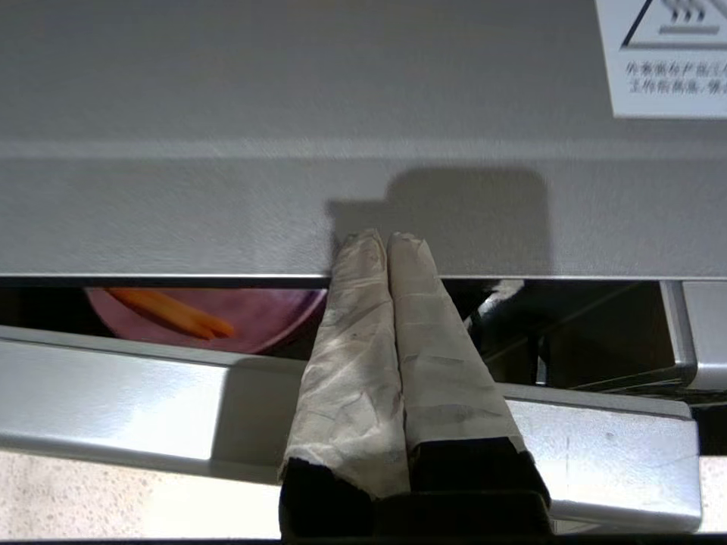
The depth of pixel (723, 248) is 15.6 cm.
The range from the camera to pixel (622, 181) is 16.2 cm.
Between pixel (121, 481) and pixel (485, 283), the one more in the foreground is pixel (485, 283).
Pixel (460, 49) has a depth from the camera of 17.8 cm.
